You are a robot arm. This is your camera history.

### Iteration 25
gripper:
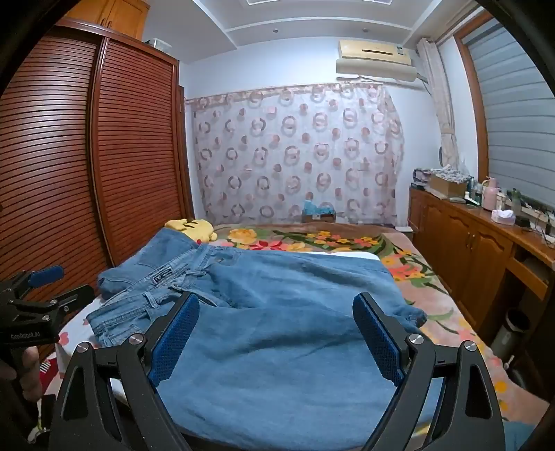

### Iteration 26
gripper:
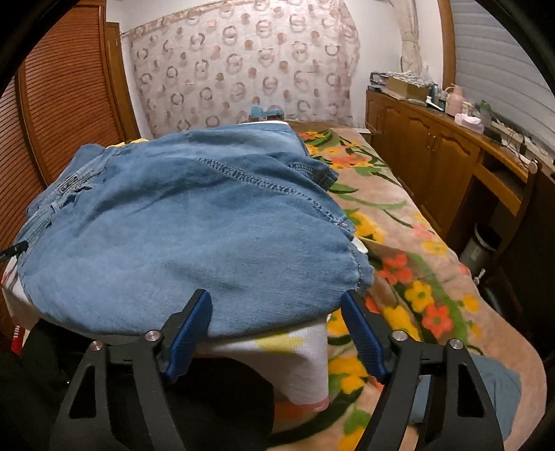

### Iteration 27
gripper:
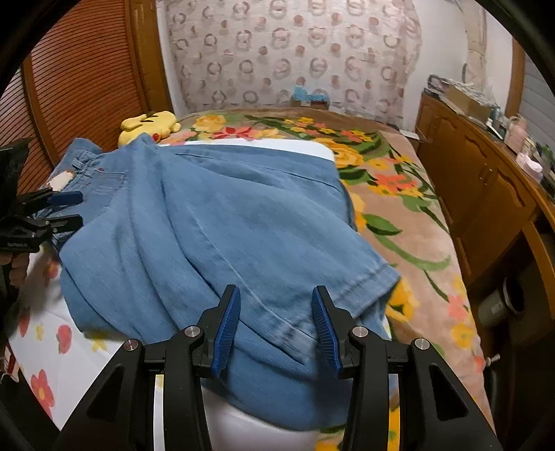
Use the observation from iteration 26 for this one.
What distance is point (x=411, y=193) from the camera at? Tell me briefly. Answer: The scene depth at point (x=411, y=193) is 132 centimeters.
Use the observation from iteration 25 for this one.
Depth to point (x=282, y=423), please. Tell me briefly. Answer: The camera is separated from point (x=282, y=423) by 16 centimeters.
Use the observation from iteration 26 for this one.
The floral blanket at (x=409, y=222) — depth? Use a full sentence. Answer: Along the camera's viewing axis, the floral blanket at (x=409, y=222) is 56 centimeters out.
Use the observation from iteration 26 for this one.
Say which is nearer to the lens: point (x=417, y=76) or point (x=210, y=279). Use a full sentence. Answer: Checking point (x=417, y=76) against point (x=210, y=279), the one with less depth is point (x=210, y=279).
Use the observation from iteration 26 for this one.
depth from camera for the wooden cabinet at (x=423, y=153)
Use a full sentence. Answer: The camera is separated from the wooden cabinet at (x=423, y=153) by 108 centimeters.
